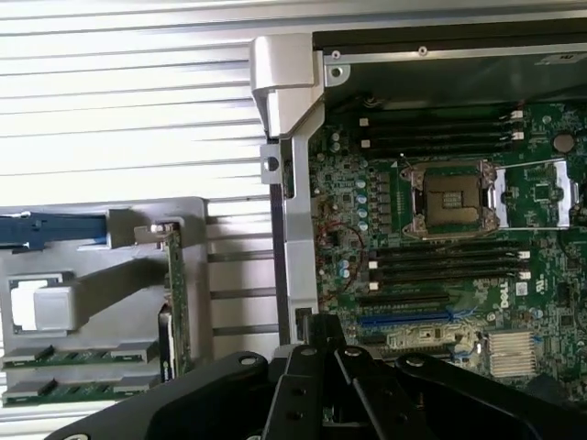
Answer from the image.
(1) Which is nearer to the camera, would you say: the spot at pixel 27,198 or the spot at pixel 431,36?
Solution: the spot at pixel 431,36
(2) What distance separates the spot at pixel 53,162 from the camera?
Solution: 14.7 inches
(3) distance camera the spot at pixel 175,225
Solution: 13.1 inches
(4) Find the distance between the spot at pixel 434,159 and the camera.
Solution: 14.2 inches
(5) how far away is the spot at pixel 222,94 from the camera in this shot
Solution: 14.7 inches
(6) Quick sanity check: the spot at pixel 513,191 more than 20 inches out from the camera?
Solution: no
